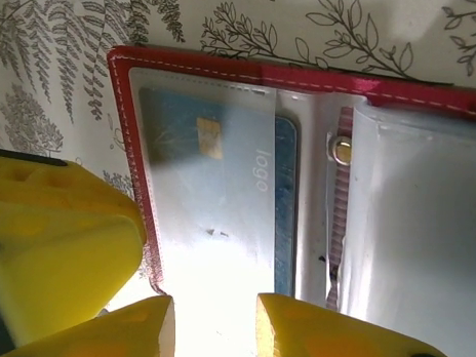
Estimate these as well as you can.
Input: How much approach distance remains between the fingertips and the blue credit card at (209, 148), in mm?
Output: 36 millimeters
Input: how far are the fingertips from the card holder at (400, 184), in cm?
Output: 5.0 centimeters
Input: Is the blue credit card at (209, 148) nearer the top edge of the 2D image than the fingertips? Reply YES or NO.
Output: YES
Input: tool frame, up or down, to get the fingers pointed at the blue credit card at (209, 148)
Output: up
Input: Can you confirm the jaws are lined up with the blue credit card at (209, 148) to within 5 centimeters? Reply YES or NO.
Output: YES
